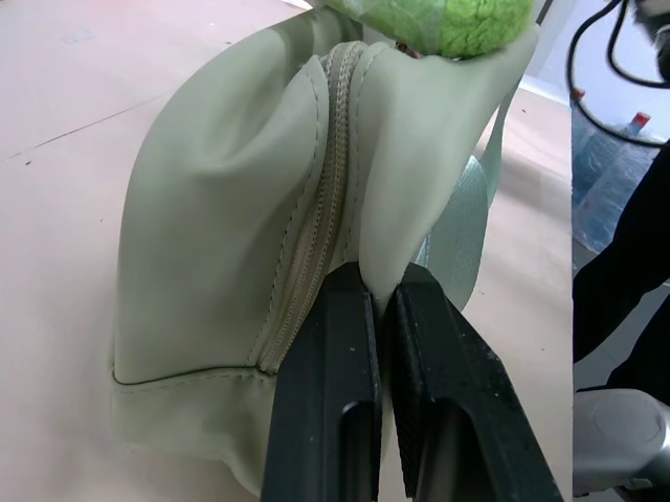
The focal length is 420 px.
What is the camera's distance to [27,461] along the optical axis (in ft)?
0.47

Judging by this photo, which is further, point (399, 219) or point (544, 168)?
point (544, 168)

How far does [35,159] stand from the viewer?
263 mm

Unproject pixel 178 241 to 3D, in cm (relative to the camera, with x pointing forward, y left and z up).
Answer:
(8.9, 3.5, 0.2)

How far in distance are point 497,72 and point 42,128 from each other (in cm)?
31.6

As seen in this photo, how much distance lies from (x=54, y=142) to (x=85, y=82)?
0.10 meters

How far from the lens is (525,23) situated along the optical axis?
0.342ft

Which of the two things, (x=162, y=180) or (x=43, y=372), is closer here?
(x=162, y=180)

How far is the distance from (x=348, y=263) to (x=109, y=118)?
30.8cm

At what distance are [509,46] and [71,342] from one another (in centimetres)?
20.1

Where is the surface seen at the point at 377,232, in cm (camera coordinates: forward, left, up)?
(8.1, -0.7, 0.4)

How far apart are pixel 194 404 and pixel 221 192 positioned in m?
0.06

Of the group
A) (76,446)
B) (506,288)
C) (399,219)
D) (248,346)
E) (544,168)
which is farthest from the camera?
(544,168)

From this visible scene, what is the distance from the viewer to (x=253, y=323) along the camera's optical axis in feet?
0.34

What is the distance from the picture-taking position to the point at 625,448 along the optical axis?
35.1 centimetres

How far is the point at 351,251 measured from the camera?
0.10 m

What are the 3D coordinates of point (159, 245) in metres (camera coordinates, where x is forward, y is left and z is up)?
(0.089, 0.039, 0.001)

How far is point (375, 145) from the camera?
8.9cm

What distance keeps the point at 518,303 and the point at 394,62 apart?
0.21 m

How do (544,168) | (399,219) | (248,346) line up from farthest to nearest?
(544,168) → (248,346) → (399,219)

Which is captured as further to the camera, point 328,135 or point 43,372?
point 43,372

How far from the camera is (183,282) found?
0.09 m

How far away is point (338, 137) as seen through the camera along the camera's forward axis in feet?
0.30
